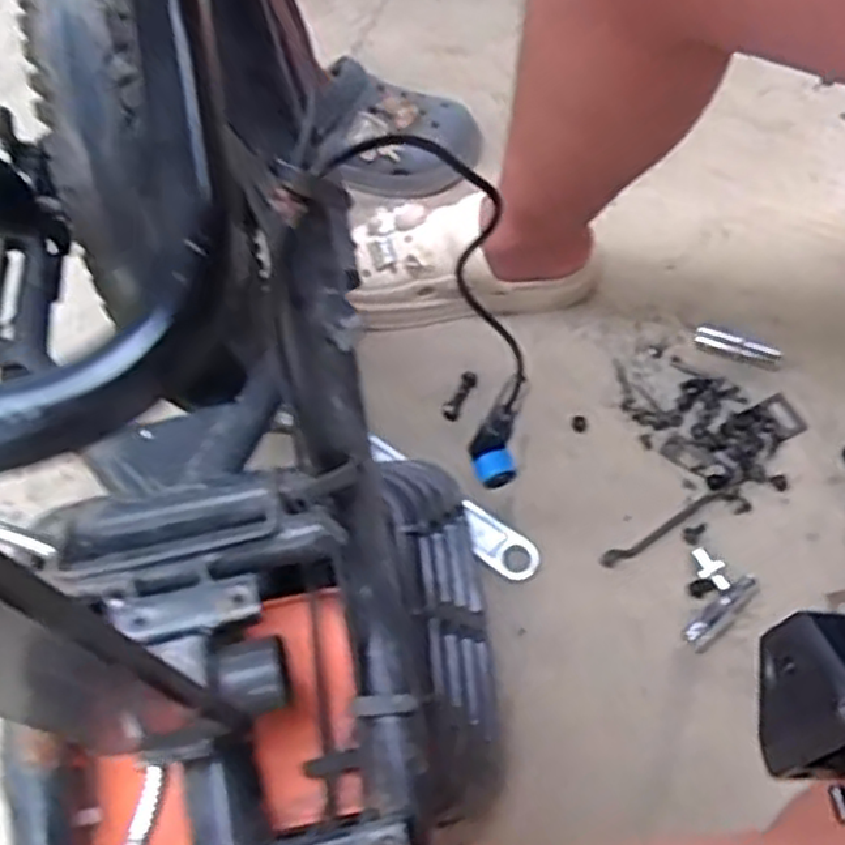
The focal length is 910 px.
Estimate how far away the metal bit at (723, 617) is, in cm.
75.3
